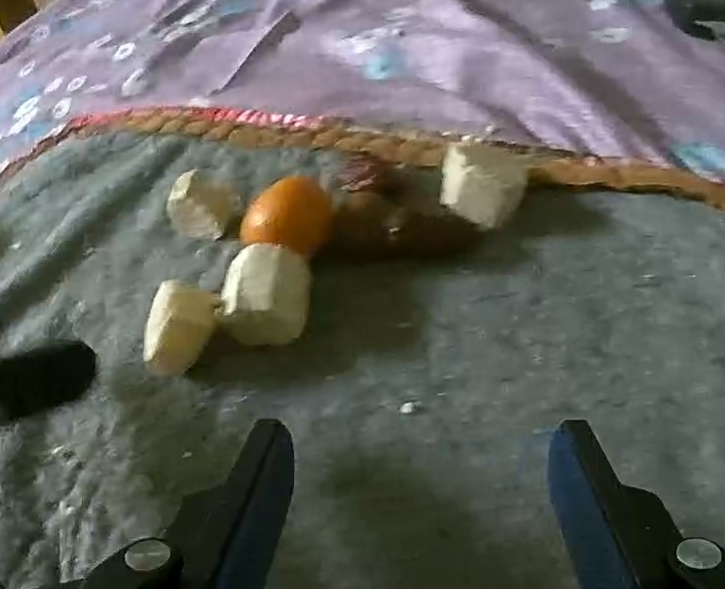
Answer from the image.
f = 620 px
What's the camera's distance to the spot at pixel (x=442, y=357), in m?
approximately 0.188 metres
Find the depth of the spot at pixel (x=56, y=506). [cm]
approximately 17.7 centimetres
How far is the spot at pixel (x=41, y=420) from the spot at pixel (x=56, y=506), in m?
approximately 0.038 metres
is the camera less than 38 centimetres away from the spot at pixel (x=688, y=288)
yes
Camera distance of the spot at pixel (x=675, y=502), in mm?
approximately 140 millimetres
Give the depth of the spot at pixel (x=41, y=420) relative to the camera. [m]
approximately 0.202 metres
